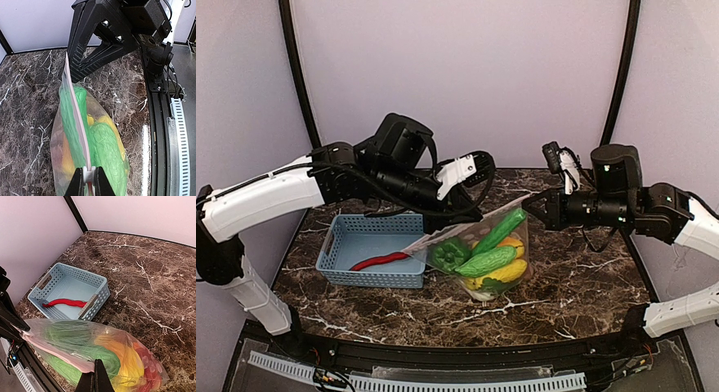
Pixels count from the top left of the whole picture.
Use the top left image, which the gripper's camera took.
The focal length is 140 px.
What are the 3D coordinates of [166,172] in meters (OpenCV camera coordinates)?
(0.198, 0.209, 0.325)

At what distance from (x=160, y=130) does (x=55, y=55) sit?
52.3cm

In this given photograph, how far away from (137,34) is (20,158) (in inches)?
17.73

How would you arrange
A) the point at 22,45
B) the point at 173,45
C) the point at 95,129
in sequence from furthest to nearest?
the point at 22,45 > the point at 173,45 > the point at 95,129

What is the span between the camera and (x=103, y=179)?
7.3 centimetres

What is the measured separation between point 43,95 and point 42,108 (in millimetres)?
56

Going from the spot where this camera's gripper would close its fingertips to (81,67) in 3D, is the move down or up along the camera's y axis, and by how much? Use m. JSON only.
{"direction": "up", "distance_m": 0.084}

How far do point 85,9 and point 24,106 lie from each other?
0.455 meters

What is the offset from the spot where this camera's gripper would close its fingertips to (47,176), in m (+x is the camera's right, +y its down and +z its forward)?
(-0.137, 0.172, 0.247)

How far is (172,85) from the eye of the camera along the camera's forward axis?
0.472 metres

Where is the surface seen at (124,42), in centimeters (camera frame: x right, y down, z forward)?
(2.6, -5.4, 12.7)

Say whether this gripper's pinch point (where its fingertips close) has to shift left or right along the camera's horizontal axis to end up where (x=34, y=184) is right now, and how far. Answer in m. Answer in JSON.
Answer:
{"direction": "left", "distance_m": 0.174}

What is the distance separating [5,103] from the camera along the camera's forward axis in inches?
18.82

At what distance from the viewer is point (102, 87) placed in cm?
48.7

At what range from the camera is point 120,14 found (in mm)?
108

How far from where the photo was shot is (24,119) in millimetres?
437

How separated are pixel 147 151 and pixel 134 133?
64mm

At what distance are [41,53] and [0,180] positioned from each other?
57.3 centimetres

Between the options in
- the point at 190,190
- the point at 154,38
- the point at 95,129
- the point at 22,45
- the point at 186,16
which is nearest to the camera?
the point at 154,38

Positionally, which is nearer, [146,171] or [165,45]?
[146,171]

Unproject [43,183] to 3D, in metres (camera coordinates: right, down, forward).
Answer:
(-0.151, 0.247, 0.327)

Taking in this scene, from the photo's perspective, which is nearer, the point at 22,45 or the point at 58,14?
the point at 58,14

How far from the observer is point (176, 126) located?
15.38 inches

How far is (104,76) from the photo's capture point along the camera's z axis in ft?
1.681

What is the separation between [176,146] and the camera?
1.178 ft

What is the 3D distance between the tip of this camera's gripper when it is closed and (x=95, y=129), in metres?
0.101

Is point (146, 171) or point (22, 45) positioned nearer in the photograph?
point (146, 171)
